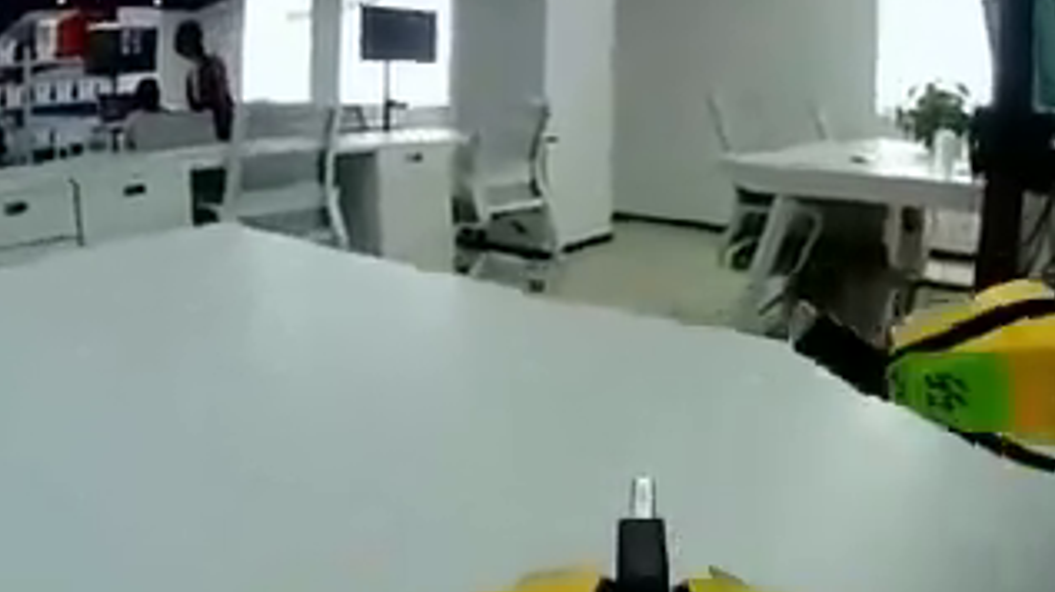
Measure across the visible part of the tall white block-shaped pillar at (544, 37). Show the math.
Physical span: about 101.8 cm
Opposite edges: (452, 35), (612, 39)
Span in pixels = sqrt((612 - 452)^2 + (39 - 35)^2) = 160 px
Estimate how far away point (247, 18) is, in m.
5.717
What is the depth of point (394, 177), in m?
2.652
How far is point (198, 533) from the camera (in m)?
0.207
